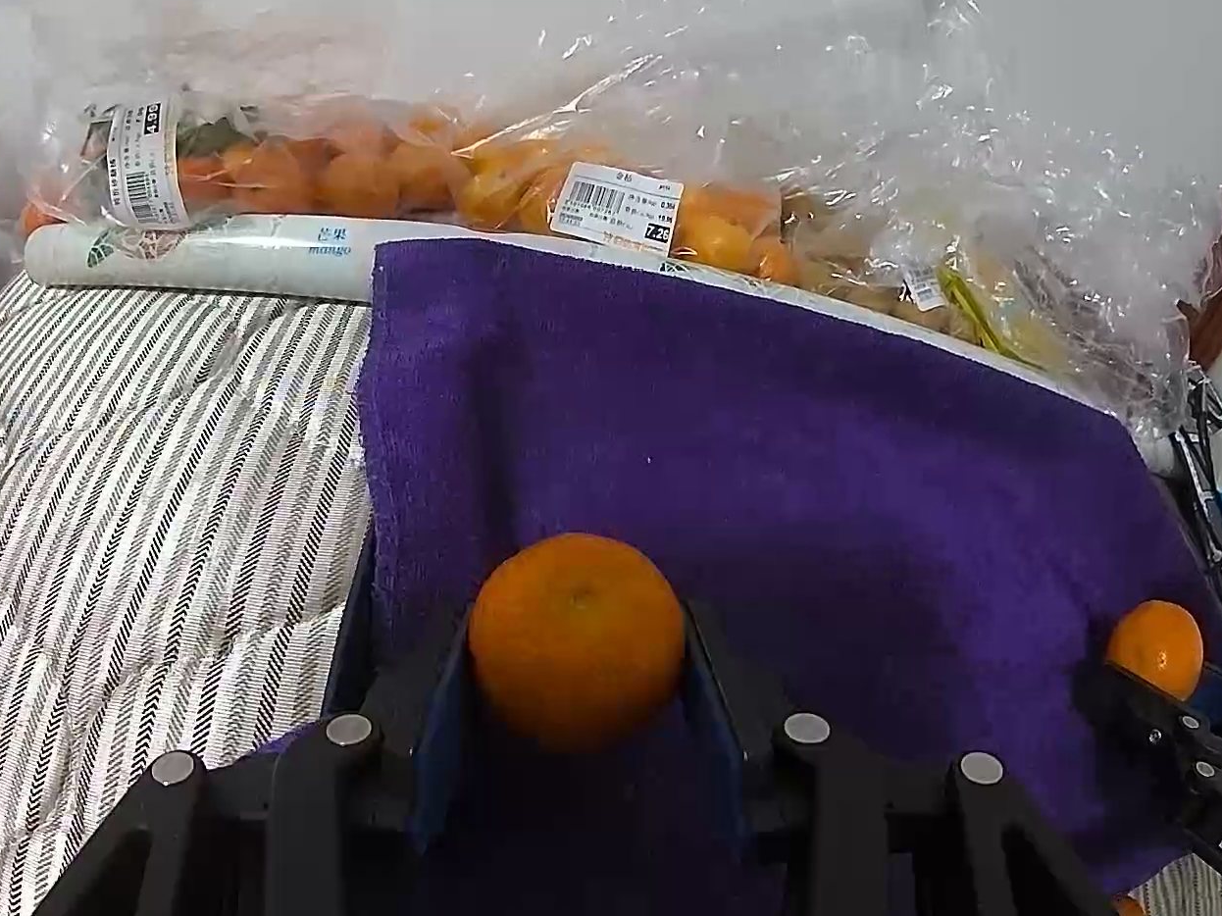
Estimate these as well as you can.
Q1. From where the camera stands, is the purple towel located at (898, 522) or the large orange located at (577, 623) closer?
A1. The large orange.

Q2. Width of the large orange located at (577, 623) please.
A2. 3.8 cm.

